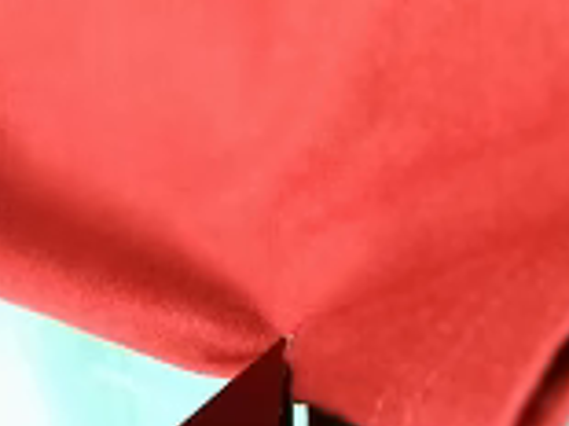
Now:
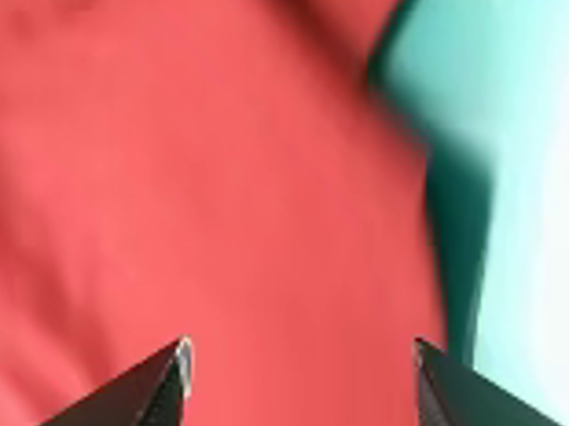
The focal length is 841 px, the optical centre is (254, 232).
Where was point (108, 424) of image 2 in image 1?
on the gripper
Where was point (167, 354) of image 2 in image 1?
on the gripper
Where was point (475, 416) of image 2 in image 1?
on the gripper
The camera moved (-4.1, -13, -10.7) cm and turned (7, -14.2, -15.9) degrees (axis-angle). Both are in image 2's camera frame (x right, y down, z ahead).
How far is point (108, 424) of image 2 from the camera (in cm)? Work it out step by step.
Same point in image 1: it moves with the camera, so can't triangulate
Depth by eye ≈ 12.6 cm
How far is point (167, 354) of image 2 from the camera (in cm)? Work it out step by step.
Same point in image 1: it moves with the camera, so can't triangulate
Depth by eye ≈ 15.7 cm
